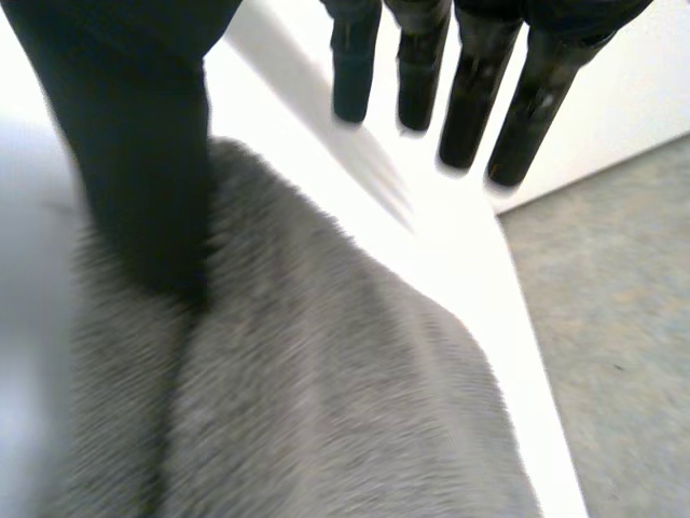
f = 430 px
Guess how far the spot at pixel [552, 261] is from the lens. [millimeters] Just the number. 762
Compute the depth of the spot at pixel [591, 73] in camera coordinates. [millimeters] Just the number. 637
Distance between the spot at pixel [591, 73] and the spot at pixel [593, 353] please
[millimeters] Just the number. 424
Is it the case that the spot at pixel [560, 457] lies farther from the camera than the spot at pixel [581, 317]? Reply YES or NO. NO
